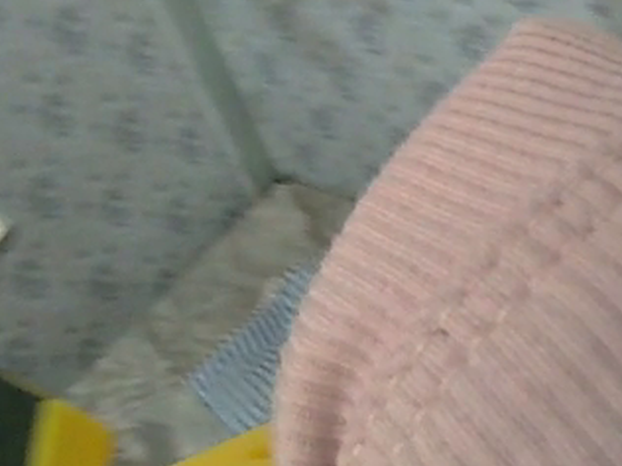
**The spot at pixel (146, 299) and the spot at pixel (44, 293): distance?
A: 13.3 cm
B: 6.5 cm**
A

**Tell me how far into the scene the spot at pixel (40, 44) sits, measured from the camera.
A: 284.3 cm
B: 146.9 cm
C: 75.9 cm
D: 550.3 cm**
C

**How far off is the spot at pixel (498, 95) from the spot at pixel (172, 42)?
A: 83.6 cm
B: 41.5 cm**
A

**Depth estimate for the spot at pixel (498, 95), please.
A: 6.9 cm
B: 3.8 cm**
A

